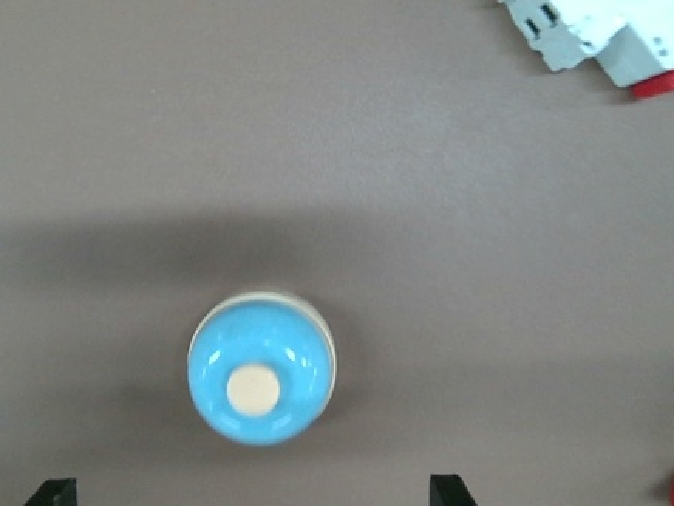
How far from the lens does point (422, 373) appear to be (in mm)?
264

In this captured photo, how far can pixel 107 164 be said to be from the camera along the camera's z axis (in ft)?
0.825

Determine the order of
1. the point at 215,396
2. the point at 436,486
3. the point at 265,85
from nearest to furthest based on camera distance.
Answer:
1. the point at 436,486
2. the point at 215,396
3. the point at 265,85

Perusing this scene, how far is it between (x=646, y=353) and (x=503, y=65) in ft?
0.451

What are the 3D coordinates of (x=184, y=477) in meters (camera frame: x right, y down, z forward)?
(-0.069, 0.102, 0.265)

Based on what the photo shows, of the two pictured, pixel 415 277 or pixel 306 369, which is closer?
pixel 306 369

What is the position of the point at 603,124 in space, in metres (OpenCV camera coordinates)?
(0.110, -0.053, 0.256)

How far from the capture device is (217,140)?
25.2cm

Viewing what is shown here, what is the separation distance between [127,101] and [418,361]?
16.7cm

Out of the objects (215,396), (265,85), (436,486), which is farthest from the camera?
(265,85)

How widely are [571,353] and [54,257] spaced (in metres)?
0.229

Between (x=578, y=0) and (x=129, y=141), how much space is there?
0.592 feet

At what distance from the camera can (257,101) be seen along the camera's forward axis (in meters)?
0.251

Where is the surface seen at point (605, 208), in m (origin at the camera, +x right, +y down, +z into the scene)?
(0.112, -0.019, 0.259)

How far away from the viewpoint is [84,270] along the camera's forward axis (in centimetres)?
25.5

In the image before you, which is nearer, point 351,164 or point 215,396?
point 215,396

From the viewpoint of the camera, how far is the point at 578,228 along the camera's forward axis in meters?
0.260

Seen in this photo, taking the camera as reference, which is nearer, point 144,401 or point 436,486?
point 436,486

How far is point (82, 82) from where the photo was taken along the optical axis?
9.76 inches

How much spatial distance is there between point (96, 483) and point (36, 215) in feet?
0.409

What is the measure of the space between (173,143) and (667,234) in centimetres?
21.2

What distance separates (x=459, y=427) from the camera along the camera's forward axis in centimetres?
26.6

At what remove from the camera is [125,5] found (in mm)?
246
